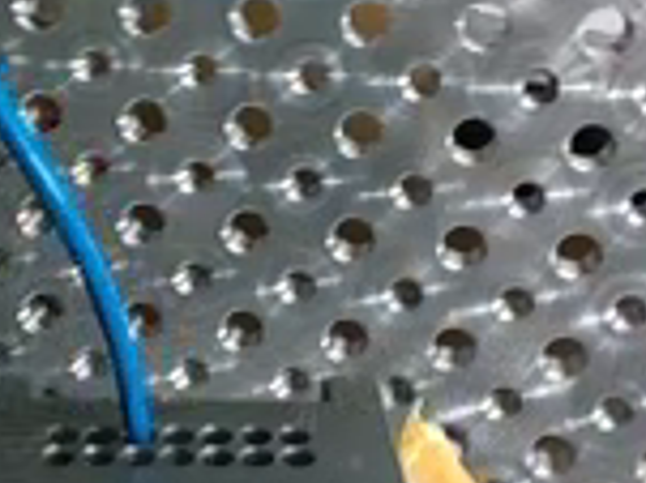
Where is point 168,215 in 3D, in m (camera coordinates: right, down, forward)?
(-0.029, -0.005, 0.244)

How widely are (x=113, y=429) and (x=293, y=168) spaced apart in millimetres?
129

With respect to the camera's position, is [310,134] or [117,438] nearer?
[117,438]

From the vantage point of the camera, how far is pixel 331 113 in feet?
0.776

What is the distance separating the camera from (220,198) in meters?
0.242

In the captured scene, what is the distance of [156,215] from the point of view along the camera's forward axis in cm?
24.8

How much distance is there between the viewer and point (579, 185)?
0.238m

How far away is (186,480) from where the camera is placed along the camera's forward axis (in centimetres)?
10.9

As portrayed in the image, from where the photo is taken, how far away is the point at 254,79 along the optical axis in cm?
23.5

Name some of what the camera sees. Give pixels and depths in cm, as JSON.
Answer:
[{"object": "connector", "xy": [181, 472], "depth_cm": 11.0}]

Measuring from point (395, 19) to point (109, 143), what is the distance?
0.057 metres

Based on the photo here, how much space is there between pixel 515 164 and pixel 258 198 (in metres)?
0.047

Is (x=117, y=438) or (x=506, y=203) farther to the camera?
(x=506, y=203)

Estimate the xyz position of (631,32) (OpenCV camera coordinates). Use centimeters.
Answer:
(5.2, -3.6, 23.0)

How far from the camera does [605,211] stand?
0.240 metres

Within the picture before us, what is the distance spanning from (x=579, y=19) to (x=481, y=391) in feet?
0.233

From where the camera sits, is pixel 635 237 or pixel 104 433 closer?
pixel 104 433

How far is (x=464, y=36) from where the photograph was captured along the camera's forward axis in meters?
0.232
